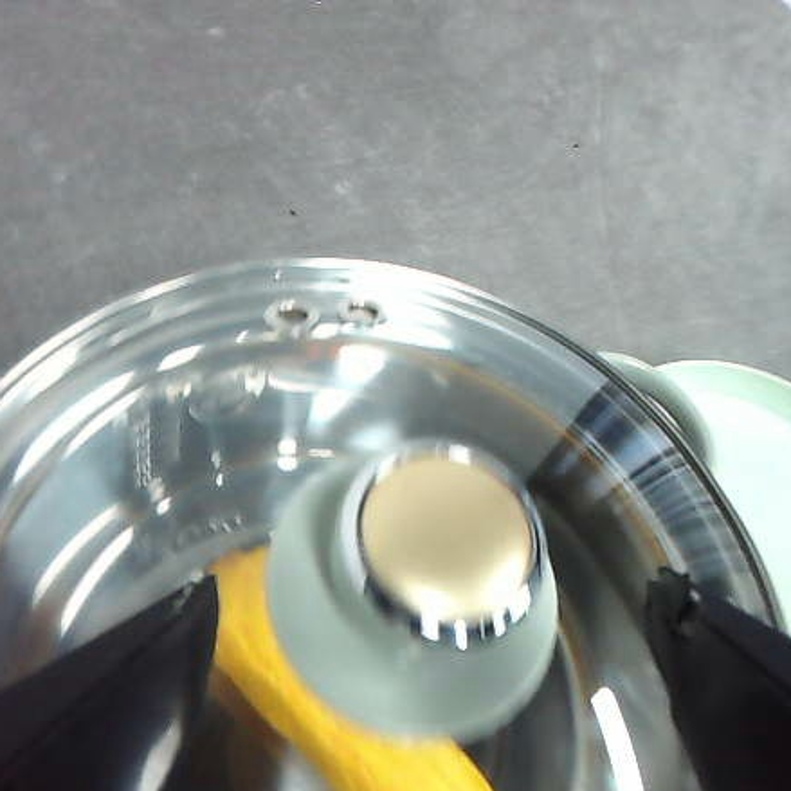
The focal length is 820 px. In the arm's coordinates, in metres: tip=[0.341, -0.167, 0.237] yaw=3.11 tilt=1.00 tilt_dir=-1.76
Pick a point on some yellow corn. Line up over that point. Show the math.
Yellow corn: pixel (370, 759)
Where the gripper would land: (372, 710)
Offset right in the picture ≈ 0.012 m
Offset up in the picture ≈ 0.009 m, ignoring height (the point only appears below the landing spot because of the viewpoint)
Picture right, in the arm's axes = (cos(yaw), sin(yaw)) = (cos(3.11), sin(3.11)) = (-1.000, 0.032)
Picture up, in the arm's axes = (-sin(yaw), cos(yaw)) = (-0.032, -1.000)
Move = offset right × picture right + offset up × picture up = 0.012 × (-1.000, 0.032) + 0.009 × (-0.032, -1.000) = (-0.012, -0.009) m
Target = tip + move = (0.341, -0.167) + (-0.012, -0.009) = (0.329, -0.176) m
Distance to move = √((-0.012)² + (-0.009)²) = 0.015 m
Lined up to begin with (within 0.02 m)? 0.015 < 0.02, so yes
